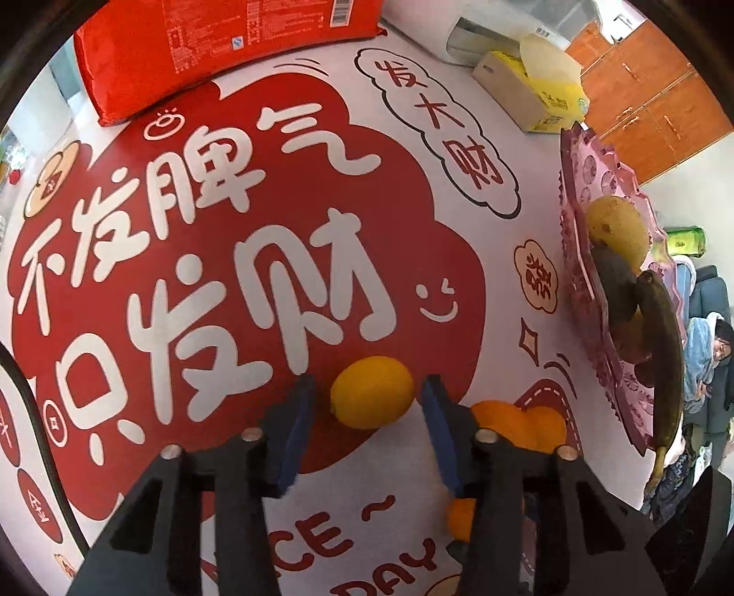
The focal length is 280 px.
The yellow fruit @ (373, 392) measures 3.4 cm across.
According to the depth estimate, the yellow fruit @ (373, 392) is 10.8 cm from the camera.
